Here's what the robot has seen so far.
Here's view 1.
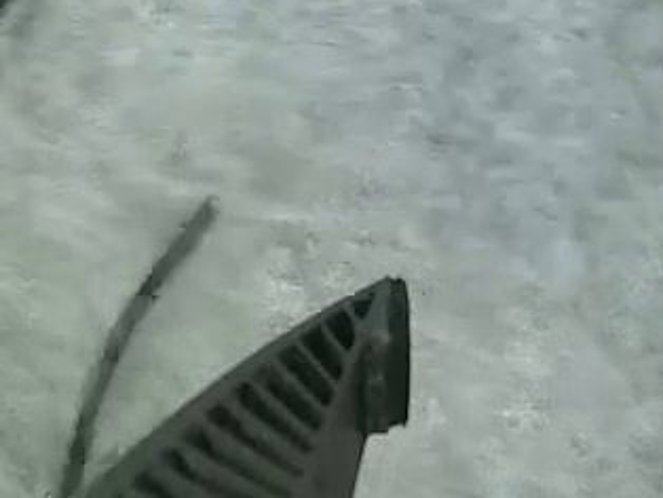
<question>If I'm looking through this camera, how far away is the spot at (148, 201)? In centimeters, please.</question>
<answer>24.9 cm</answer>
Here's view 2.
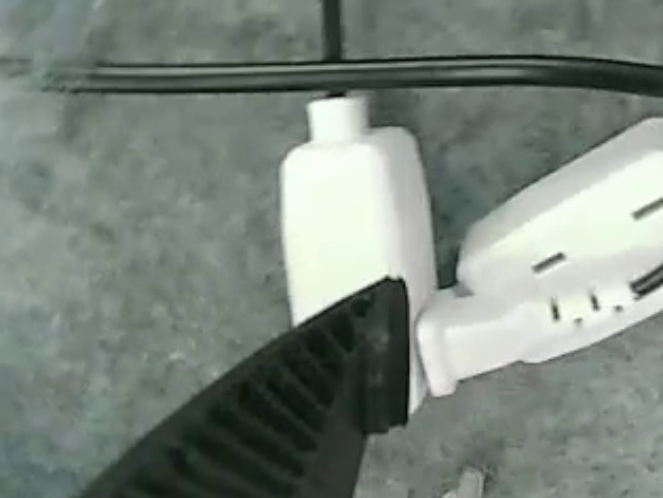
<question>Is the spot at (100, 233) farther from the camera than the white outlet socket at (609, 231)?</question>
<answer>yes</answer>
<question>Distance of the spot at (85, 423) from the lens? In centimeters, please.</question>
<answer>23.6 cm</answer>
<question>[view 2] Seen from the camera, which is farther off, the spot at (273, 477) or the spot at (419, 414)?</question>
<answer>the spot at (419, 414)</answer>
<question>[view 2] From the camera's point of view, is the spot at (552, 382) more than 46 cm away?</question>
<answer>no</answer>
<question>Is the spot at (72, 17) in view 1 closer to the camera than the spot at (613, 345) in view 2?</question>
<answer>no</answer>
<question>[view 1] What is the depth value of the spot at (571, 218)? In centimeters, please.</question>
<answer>23.6 cm</answer>
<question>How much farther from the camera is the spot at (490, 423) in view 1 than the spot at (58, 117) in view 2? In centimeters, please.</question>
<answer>4.5 cm</answer>
